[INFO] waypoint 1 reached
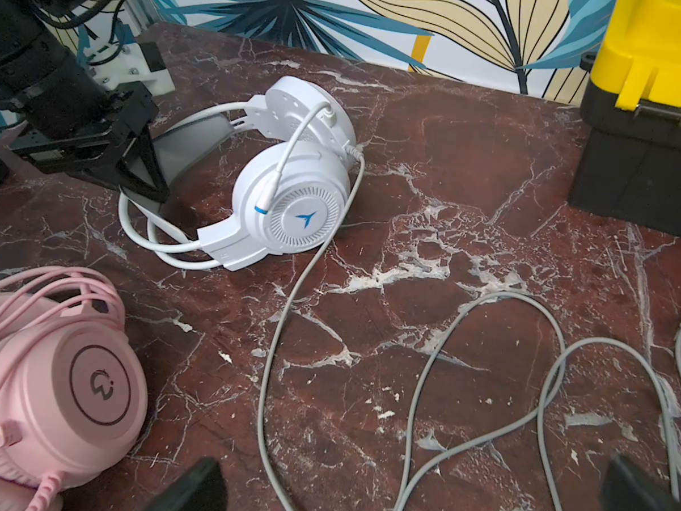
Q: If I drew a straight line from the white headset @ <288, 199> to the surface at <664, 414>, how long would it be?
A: 0.319 metres
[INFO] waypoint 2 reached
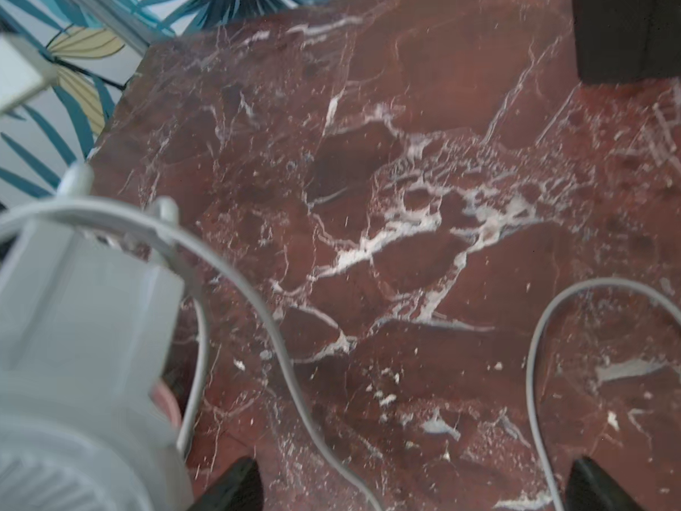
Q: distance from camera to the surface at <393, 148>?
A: 0.337 metres
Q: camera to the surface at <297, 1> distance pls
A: 0.549 metres
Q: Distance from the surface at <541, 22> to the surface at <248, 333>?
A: 0.352 metres
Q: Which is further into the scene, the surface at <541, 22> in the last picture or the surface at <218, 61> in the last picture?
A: The surface at <218, 61> in the last picture
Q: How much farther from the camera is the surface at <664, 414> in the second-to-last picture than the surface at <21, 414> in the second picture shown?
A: 0.138 metres
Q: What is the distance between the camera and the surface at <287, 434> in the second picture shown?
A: 0.292 metres
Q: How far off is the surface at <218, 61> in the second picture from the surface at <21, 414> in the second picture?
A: 0.564 metres
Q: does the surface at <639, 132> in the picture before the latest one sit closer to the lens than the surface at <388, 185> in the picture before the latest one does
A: Yes
